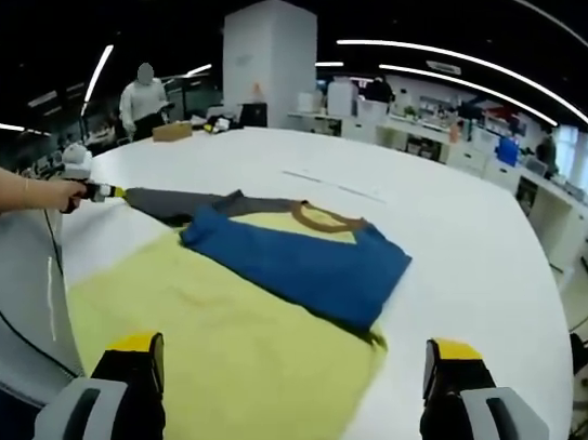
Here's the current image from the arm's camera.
1. How far apart are point (415, 96) and point (439, 169) in real space, point to point? Round it. Reply in plain English.
The distance of point (415, 96) from point (439, 169) is about 5.0 m.
2. Can you tell how far point (244, 357) is from the camera? Round it. Reply in plain English.
Point (244, 357) appears at a camera distance of 0.2 m.
3. How far is it from point (275, 54) over to point (469, 170)? Round it. Reply in plain English.
The vector from point (275, 54) to point (469, 170) has a length of 2.6 m.
4. Give the depth of point (275, 54) relative to the camera. Round it. Reply in plain English.
Along the camera's viewing axis, point (275, 54) is 2.4 m out.
